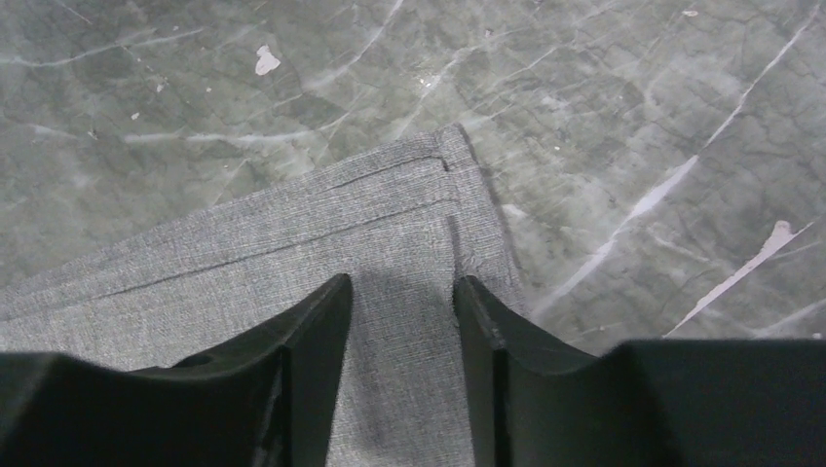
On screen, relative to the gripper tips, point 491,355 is lower.
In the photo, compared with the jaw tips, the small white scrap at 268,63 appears higher.
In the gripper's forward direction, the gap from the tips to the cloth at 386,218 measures 2.5cm.
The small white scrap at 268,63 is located 11.0cm from the end effector's fingertips.
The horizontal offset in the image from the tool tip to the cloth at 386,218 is 0.7cm to the left.
